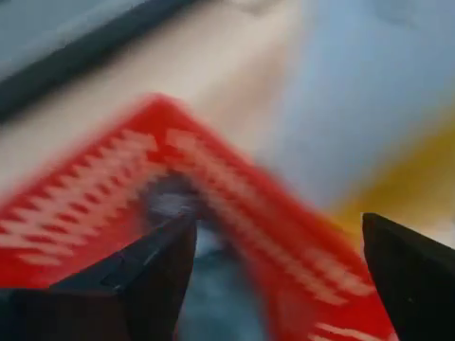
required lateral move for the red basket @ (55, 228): left
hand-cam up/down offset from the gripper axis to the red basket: down by 1.8cm
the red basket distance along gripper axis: 2.8cm
